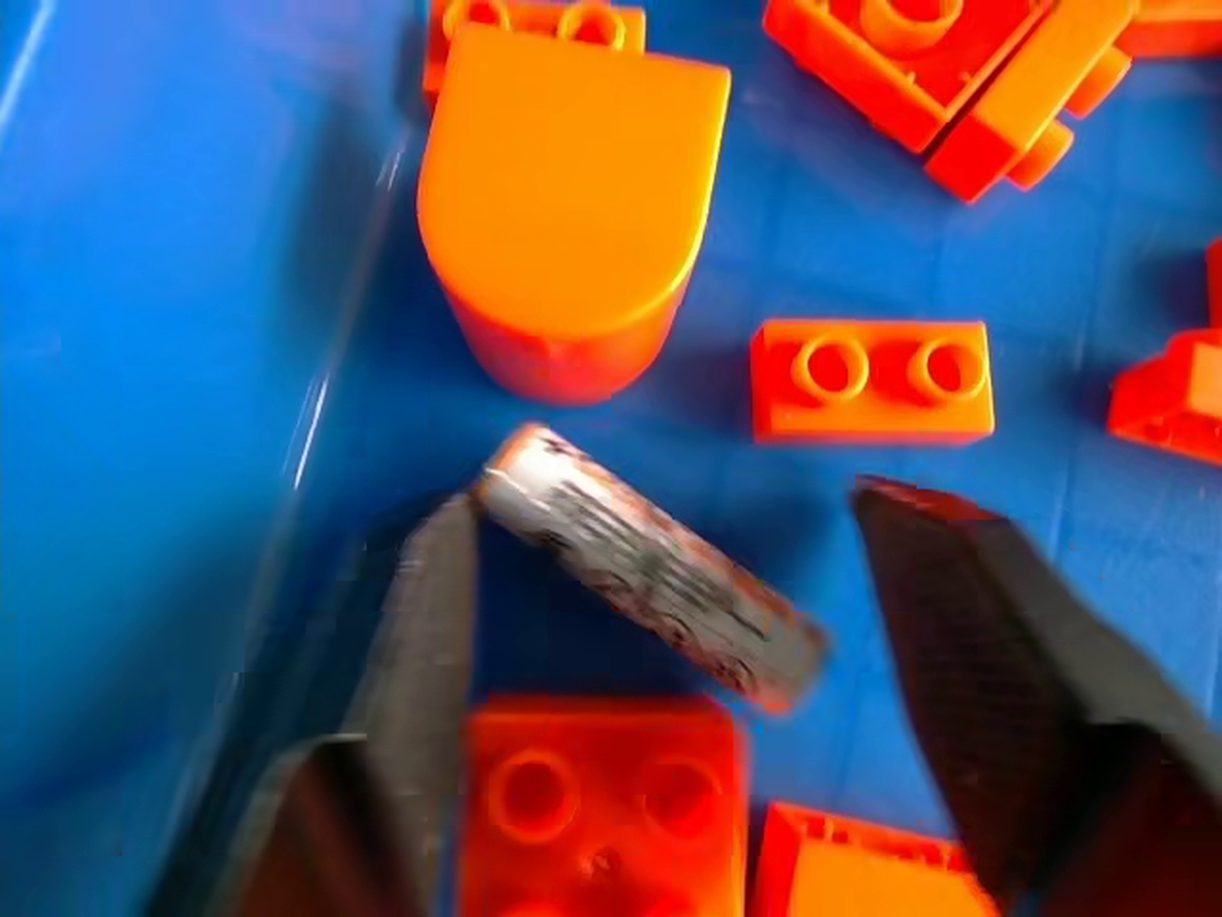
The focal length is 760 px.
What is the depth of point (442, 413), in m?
0.110
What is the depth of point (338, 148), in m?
0.103
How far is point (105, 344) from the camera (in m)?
0.074
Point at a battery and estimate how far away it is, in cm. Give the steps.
Location: (659, 574)
Edges: (494, 454), (810, 683)
Apparent size = √((810 - 494)² + (683 - 454)²) = 390 px
True size ≈ 5.1 cm
Distance from the camera = focal length × true size / apparent size = 760 × 5.1 / 390 = 9.9 cm
